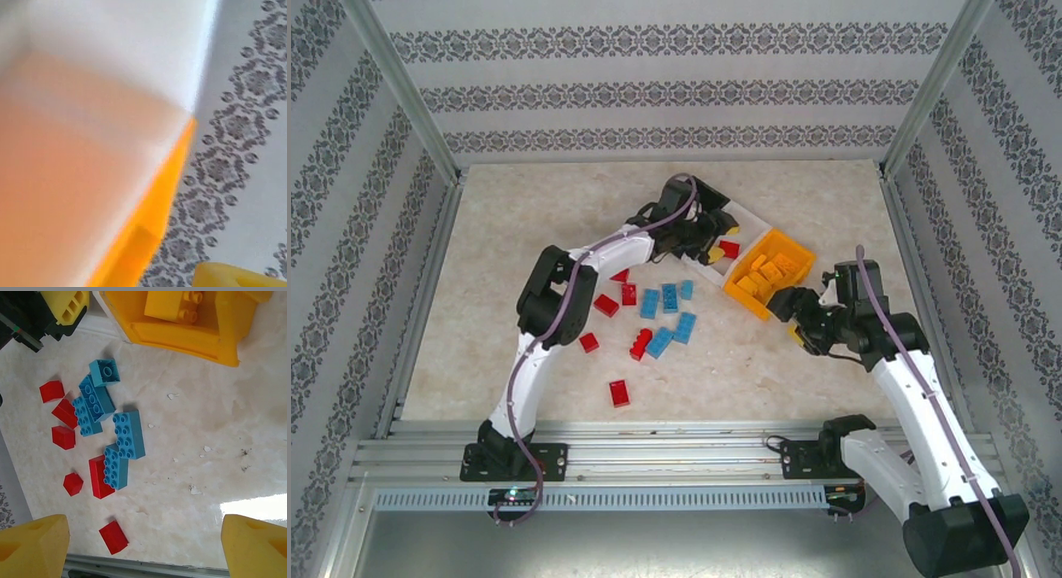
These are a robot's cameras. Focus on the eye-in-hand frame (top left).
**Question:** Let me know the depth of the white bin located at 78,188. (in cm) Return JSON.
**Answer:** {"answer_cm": 14.6}

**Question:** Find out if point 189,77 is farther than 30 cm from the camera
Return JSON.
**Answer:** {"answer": false}

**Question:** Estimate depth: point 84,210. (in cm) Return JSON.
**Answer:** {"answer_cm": 14.2}

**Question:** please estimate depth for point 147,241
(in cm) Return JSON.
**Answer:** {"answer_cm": 26.2}

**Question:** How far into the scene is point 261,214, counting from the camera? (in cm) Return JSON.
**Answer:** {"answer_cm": 55.6}

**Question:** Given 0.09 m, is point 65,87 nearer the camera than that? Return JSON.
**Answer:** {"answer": false}

